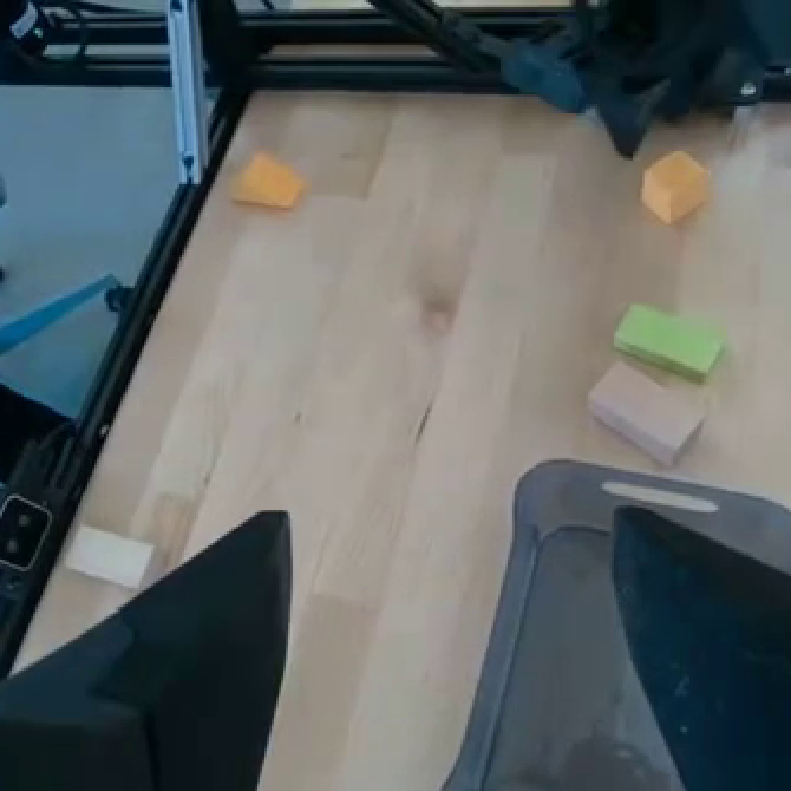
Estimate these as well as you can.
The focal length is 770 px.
**Question:** Measuring x from the photo's centre, increasing to the left, is the orange block seen at [678, 180]'s horizontal error negative or positive?
**Answer:** negative

**Question:** If the right half of the photo were blacked out, could you still see the plain tan block seen at [641, 409]?
**Answer:** no

